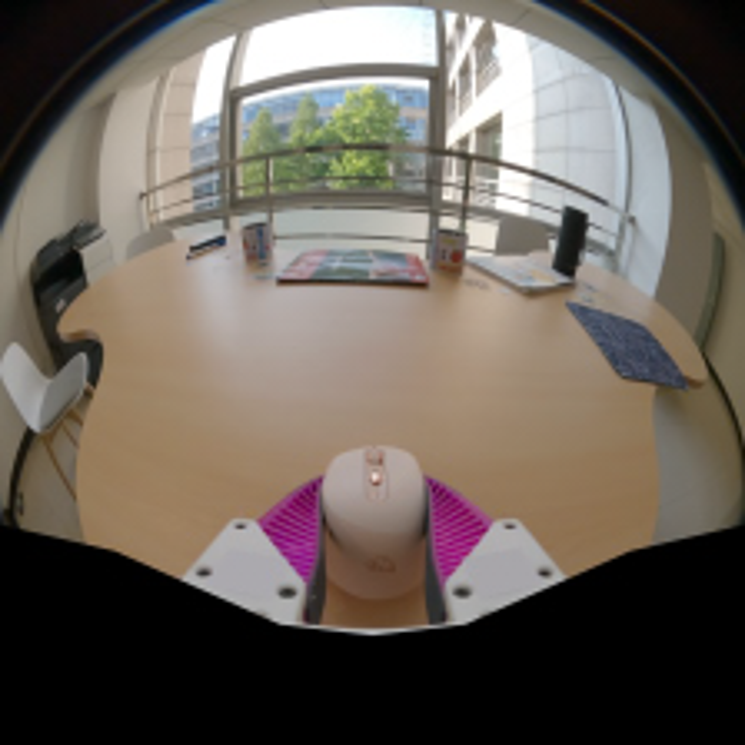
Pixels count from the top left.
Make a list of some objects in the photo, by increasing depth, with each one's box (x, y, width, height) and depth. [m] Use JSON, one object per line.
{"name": "printed mug", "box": [432, 229, 37, 44], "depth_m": 0.520}
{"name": "colourful book", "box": [276, 249, 153, 37], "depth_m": 0.559}
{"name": "white magazine", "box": [466, 256, 109, 37], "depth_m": 0.577}
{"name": "printed mug", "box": [243, 223, 30, 40], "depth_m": 0.590}
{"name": "black rectangular speaker", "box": [552, 206, 37, 70], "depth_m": 0.625}
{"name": "white chair", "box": [126, 226, 47, 33], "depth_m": 1.203}
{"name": "white chair", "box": [496, 216, 53, 40], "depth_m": 1.257}

